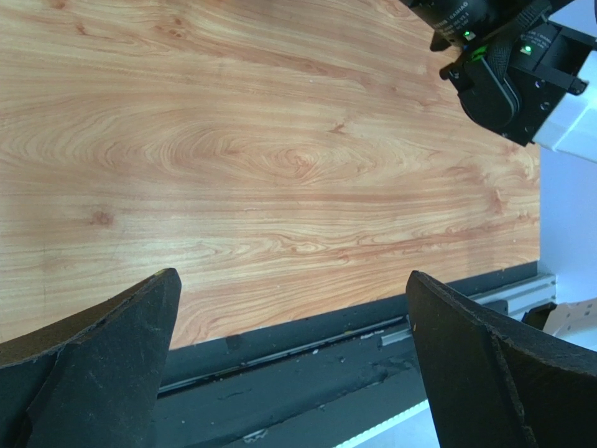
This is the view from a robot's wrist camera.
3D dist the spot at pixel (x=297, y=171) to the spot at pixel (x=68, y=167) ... 21.1cm
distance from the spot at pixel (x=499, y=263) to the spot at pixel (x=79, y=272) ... 62.6cm
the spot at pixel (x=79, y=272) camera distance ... 30.2cm
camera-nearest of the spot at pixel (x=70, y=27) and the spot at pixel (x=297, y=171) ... The spot at pixel (x=70, y=27)
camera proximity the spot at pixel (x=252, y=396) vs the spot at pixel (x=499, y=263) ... The spot at pixel (x=252, y=396)
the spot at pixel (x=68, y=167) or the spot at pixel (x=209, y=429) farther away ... The spot at pixel (x=209, y=429)
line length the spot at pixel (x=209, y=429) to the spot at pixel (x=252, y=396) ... 5.0cm
